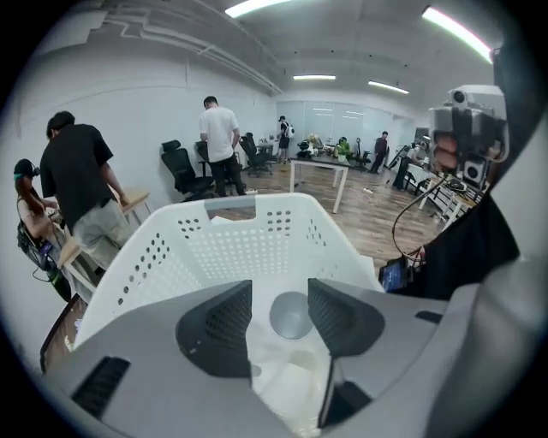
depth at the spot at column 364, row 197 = 8 ft.
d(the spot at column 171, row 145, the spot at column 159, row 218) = 8 ft.
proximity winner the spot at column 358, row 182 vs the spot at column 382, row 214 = The spot at column 382, row 214.
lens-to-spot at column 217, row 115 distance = 4 ft.
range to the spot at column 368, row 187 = 9 ft.
